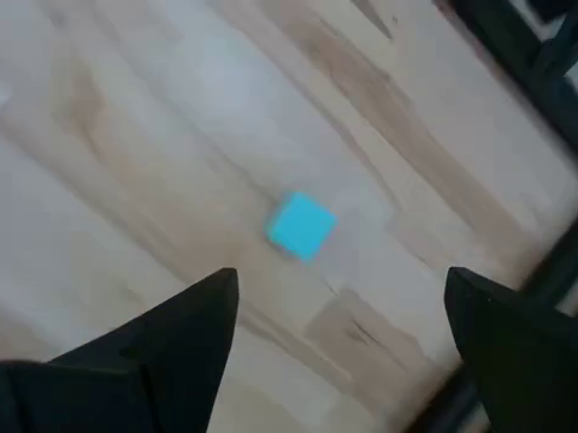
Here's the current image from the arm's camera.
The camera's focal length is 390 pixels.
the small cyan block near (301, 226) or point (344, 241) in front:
The small cyan block near (301, 226)
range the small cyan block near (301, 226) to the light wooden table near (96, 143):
4.9 inches
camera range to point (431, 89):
10.3 inches
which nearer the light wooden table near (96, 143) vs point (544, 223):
The light wooden table near (96, 143)
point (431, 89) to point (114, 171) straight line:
8.2 inches
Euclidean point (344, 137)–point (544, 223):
6.7 inches
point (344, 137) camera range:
9.9 inches
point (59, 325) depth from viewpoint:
9.0 inches
